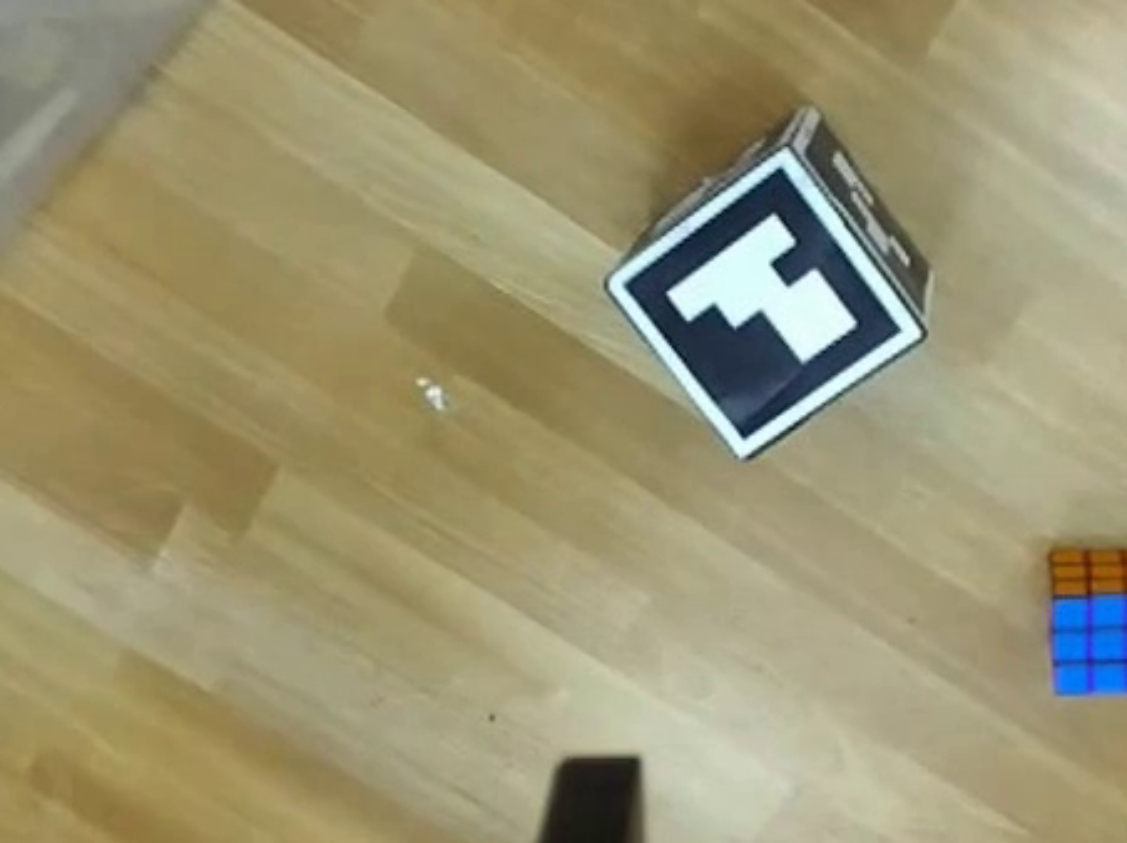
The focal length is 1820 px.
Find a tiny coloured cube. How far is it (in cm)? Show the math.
Position in the image: (1108, 622)
Opposite edges: (1107, 545), (1107, 695)
Apparent size = 695 - 545 = 150 px
Actual size ≈ 4.0 cm
Distance from the camera = focal length × actual size / apparent size = 1820 × 4.0 / 150 = 48.5 cm
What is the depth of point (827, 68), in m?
0.458
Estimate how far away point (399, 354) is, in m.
0.502
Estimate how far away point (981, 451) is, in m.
0.496
